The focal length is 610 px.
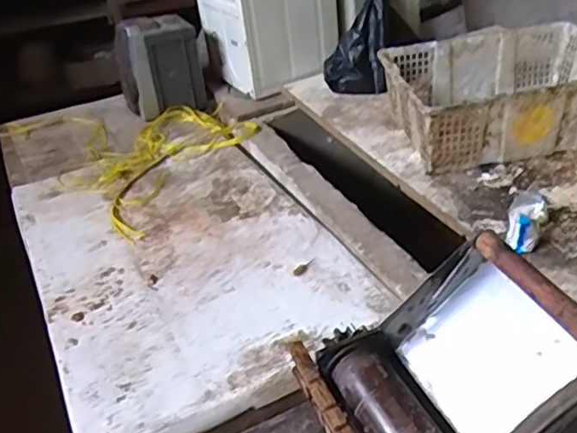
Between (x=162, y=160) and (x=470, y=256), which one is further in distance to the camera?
(x=162, y=160)

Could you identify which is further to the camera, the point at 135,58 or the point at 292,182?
the point at 135,58

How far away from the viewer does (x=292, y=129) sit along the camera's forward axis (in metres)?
1.70

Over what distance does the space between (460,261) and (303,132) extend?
1144 mm

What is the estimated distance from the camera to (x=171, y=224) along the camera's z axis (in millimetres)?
1294

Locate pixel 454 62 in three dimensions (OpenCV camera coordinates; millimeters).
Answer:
(399, -369, 1458)

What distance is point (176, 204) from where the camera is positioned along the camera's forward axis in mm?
1357

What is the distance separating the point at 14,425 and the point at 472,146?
1.39 metres

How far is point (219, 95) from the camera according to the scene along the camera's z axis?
1.79m

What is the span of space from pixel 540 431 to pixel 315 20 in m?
1.47

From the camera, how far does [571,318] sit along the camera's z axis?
482mm

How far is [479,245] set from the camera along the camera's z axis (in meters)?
0.58

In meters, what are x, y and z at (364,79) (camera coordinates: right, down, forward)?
(0.201, -0.363, 1.612)

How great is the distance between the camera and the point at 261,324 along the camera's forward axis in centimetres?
100.8

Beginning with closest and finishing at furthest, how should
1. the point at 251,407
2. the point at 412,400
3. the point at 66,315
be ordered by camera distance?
the point at 412,400
the point at 251,407
the point at 66,315

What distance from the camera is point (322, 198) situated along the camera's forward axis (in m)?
1.30

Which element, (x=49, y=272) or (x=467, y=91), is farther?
(x=467, y=91)

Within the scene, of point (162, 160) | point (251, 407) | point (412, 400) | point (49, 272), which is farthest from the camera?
point (162, 160)

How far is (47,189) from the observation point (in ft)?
4.84

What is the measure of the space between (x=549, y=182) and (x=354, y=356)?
0.78m

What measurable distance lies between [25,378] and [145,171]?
0.74 m

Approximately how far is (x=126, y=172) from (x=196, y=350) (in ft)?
2.19

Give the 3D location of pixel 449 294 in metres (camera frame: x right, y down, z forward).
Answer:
(0.160, 0.078, 0.606)
